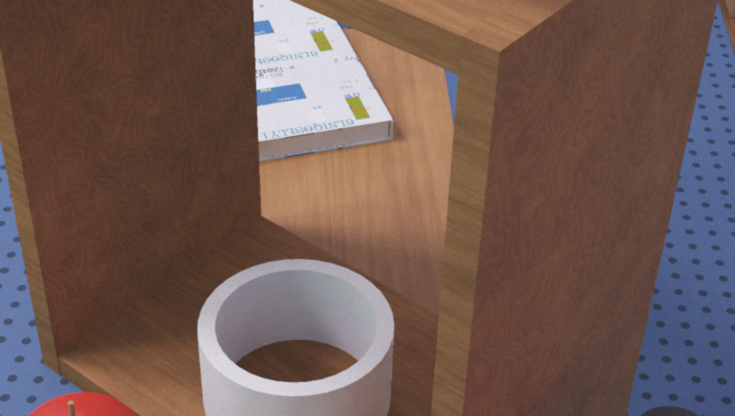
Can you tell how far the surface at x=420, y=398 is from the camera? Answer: approximately 0.628 meters
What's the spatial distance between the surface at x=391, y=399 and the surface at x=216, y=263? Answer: approximately 0.138 meters
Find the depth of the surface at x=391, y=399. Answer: approximately 0.627 meters
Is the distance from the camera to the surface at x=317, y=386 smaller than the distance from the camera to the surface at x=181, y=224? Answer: yes
